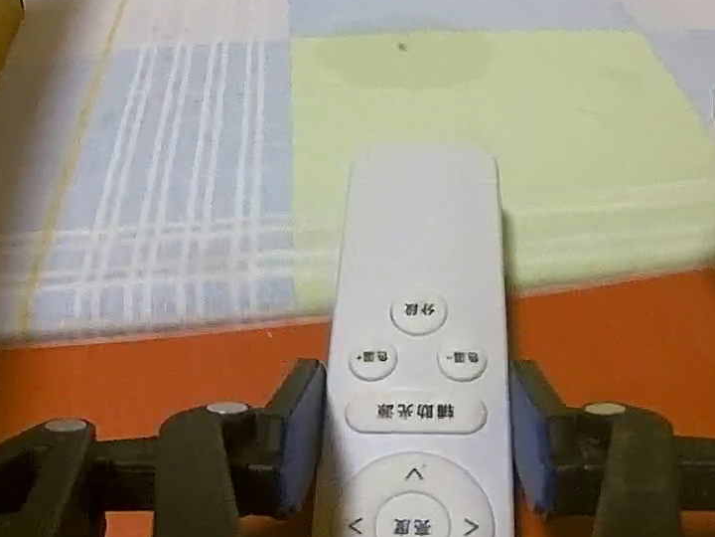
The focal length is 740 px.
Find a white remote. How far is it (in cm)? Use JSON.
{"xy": [414, 473], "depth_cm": 13.5}
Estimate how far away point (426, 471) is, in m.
0.135
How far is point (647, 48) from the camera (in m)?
0.295
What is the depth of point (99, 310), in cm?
18.6
